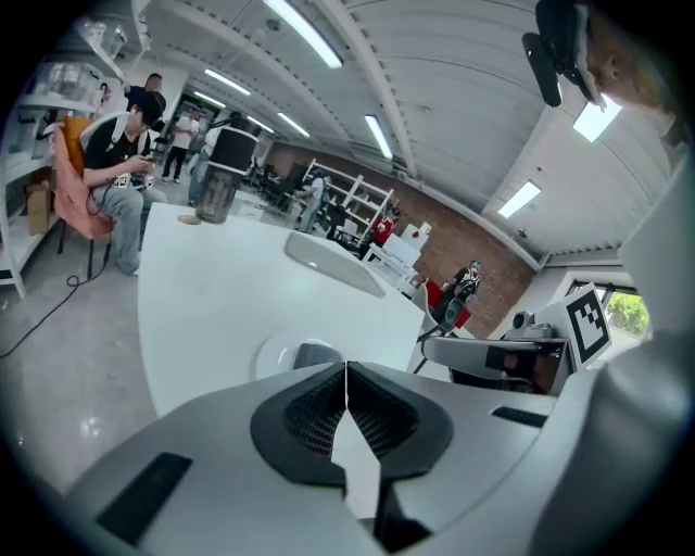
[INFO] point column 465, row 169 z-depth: 2.30 m
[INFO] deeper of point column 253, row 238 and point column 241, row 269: point column 253, row 238
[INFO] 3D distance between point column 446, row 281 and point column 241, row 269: 4.24 m
